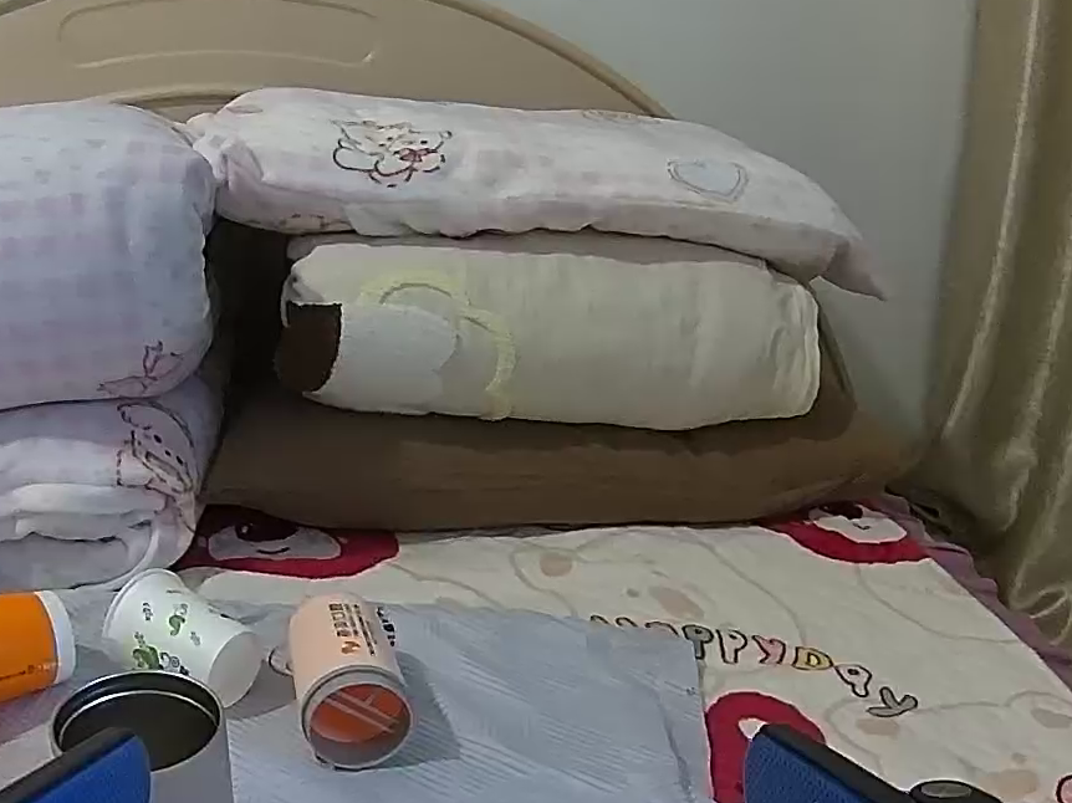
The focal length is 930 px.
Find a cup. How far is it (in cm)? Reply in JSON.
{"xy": [162, 625], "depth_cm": 52.2}
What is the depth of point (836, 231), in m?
0.76
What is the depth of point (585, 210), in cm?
73.8
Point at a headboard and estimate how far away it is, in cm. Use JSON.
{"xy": [168, 36], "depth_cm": 96.9}
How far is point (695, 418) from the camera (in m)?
0.80
